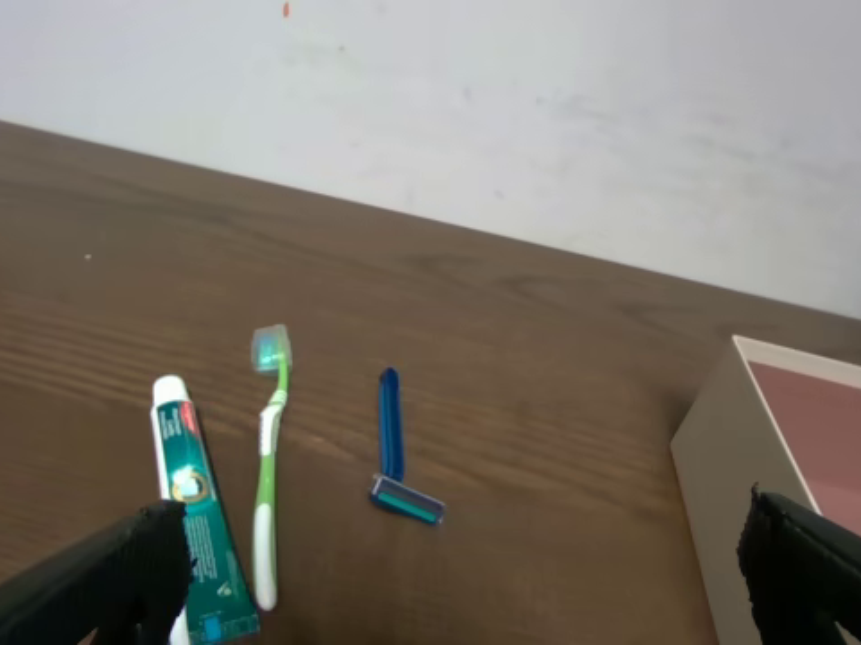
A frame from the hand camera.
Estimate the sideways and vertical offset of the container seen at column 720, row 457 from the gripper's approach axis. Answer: 0.138 metres to the right and 0.124 metres down.
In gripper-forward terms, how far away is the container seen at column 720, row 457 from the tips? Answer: ~0.171 metres.
